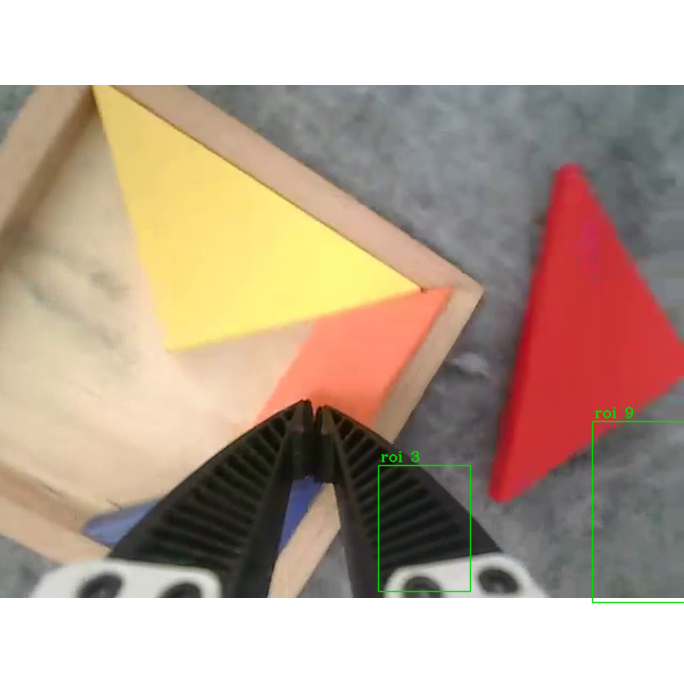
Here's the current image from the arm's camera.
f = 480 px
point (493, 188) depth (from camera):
13.9 cm
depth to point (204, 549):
8.1 cm
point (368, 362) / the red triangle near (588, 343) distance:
6.2 cm
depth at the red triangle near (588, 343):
13.6 cm
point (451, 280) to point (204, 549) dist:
8.9 cm
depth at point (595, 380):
13.7 cm
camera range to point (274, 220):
12.6 cm
